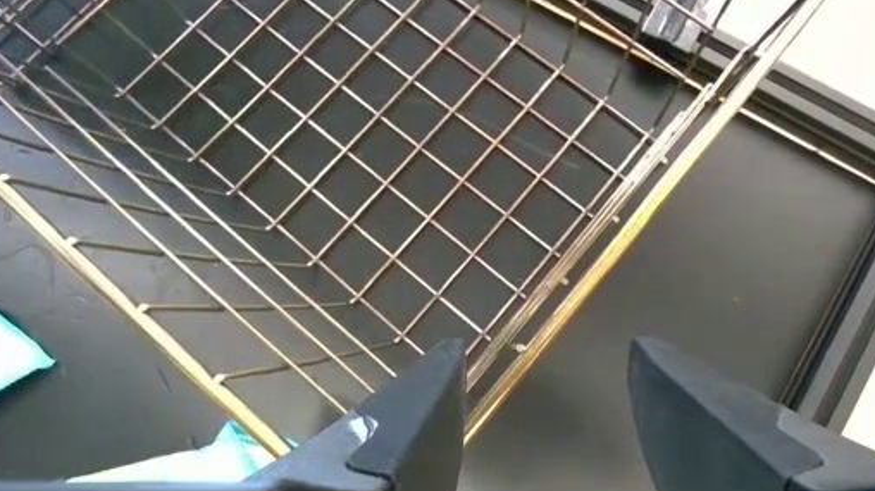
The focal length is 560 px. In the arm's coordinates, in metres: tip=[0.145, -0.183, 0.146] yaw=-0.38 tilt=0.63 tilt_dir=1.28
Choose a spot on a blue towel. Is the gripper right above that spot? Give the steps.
Blue towel: pixel (4, 355)
Spot straight below the gripper: (555, 405)
Error right in the image ≈ -0.261 m
Error up in the image ≈ 0.021 m
Image right, in the arm's axes = (cos(yaw), sin(yaw)) = (cos(-0.38), sin(-0.38)) = (0.929, -0.371)
Image up, in the arm's axes = (-sin(yaw), cos(yaw)) = (0.371, 0.929)
Move = error right × image right + error up × image up = -0.261 × (0.929, -0.371) + 0.021 × (0.371, 0.929) = (-0.235, 0.116) m
Goal = tip + move = (0.145, -0.183) + (-0.235, 0.116) = (-0.090, -0.067) m
Distance to move = √((-0.235)² + 0.116²) = 0.262 m
Lined up (within 0.02 m)? 0.262 ≥ 0.02, so no
